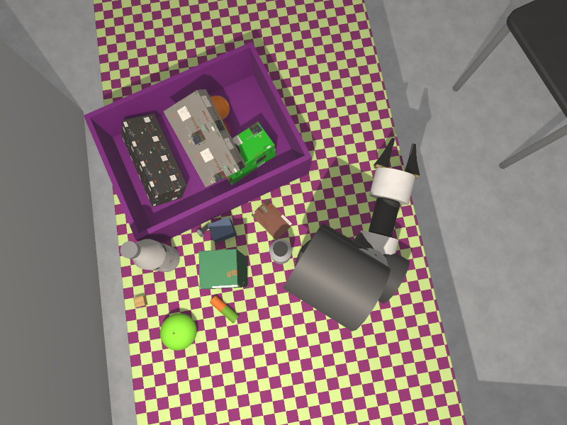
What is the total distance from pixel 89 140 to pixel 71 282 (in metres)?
0.632

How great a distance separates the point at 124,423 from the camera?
4.900 ft

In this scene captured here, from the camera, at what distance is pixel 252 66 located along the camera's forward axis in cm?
97.2

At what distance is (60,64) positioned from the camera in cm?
175.9

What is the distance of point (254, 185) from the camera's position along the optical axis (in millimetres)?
847

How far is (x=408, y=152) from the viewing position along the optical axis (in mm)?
1678

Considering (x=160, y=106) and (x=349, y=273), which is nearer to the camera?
(x=349, y=273)

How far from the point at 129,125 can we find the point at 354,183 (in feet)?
1.738

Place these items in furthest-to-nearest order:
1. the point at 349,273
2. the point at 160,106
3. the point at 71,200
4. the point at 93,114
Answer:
the point at 71,200 > the point at 160,106 > the point at 93,114 > the point at 349,273

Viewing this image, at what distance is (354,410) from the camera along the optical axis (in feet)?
2.870

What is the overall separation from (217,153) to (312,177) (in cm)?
25.4

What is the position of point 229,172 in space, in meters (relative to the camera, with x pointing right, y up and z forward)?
(-0.109, 0.081, 0.826)

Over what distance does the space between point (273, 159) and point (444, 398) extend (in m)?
0.654

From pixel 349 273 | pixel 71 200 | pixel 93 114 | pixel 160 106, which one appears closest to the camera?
pixel 349 273

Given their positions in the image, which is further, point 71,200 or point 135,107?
point 71,200

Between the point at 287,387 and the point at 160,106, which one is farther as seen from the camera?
the point at 160,106

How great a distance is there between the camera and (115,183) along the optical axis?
846 millimetres

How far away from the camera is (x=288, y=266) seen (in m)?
0.932

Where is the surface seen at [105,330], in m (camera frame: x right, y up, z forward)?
(-0.682, -0.452, 1.554)

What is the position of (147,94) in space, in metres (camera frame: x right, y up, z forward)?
(-0.299, 0.259, 0.890)

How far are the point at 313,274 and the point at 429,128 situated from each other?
4.462ft

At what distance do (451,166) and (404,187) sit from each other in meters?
0.960

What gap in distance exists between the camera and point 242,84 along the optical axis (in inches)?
39.83
